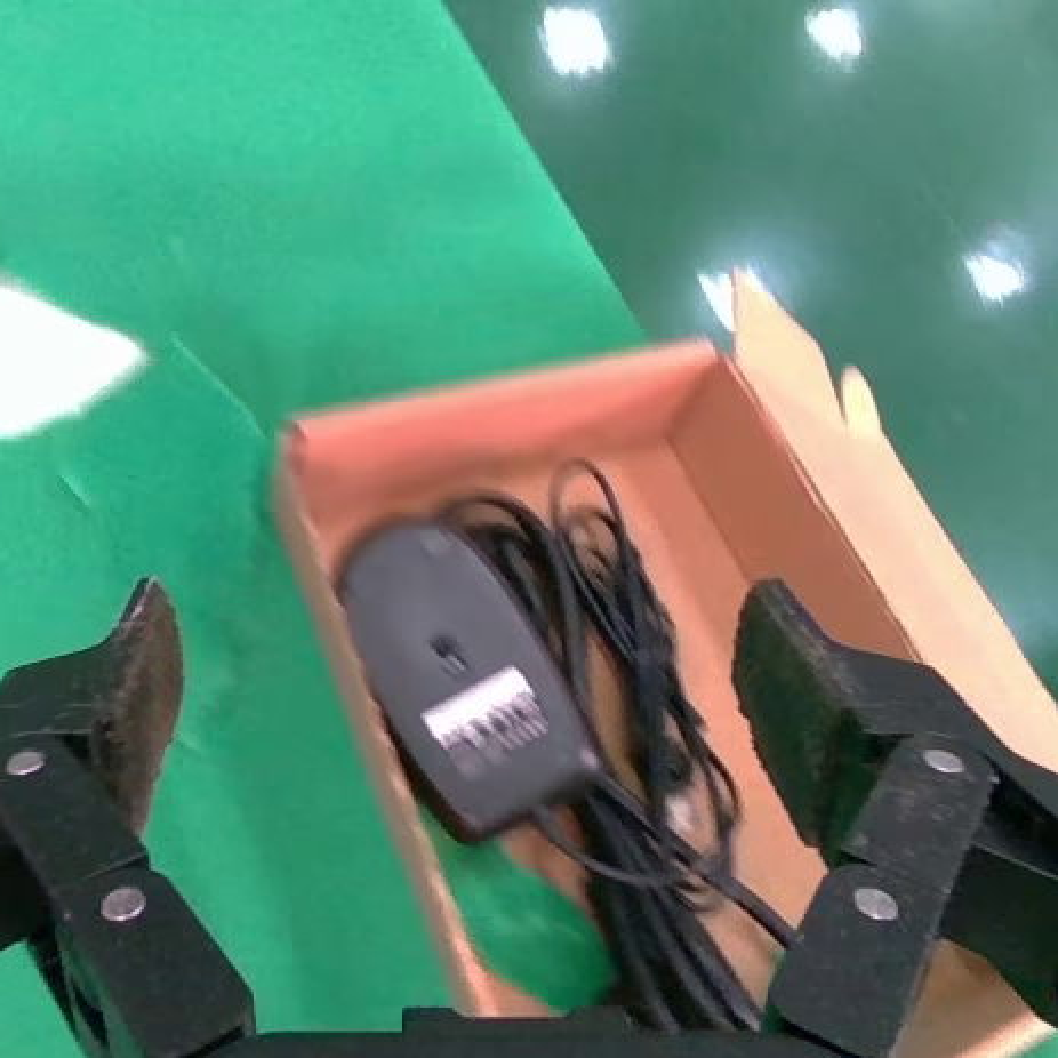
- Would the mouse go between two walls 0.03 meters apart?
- No
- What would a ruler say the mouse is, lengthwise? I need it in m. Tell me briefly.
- 0.106 meters end to end.
